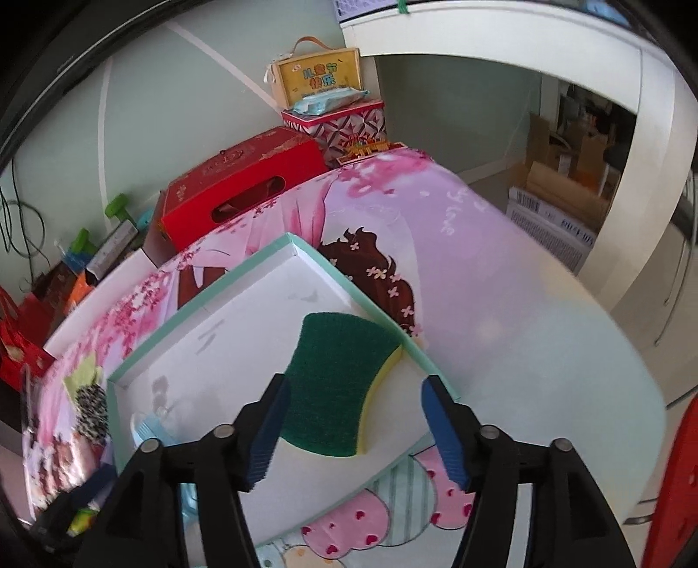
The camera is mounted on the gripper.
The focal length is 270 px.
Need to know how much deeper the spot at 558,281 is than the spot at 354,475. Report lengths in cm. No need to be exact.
6 centimetres.
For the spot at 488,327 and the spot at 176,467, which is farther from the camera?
The spot at 488,327 sits farther back.
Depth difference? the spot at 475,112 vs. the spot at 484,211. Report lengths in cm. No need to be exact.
It's 54 centimetres farther away.
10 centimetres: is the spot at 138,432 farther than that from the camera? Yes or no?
Yes.
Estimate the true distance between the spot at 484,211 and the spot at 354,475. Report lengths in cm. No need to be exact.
Roughly 31 centimetres.
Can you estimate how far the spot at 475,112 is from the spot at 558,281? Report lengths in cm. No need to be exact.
Approximately 104 centimetres.
